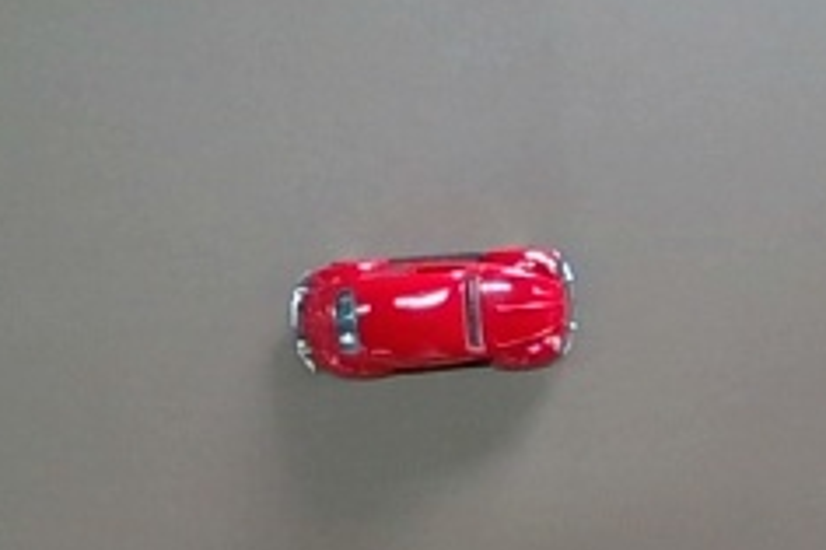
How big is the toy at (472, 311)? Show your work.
True span: about 11.0 cm
Opposite edges: (291, 323), (571, 306)
Span in pixels = sqrt((571 - 291)^2 + (323 - 306)^2) = 281 px
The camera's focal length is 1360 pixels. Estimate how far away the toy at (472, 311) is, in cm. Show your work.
Depth = focal length * true span / span in pixels = 1360 * 11.0 / 281 = 53.2 cm
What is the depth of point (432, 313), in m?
0.519
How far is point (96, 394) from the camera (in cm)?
55.9
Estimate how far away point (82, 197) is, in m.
0.548
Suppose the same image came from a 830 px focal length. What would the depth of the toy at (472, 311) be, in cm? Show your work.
Depth = focal length * true span / span in pixels = 830 * 11.0 / 281 = 32.5 cm
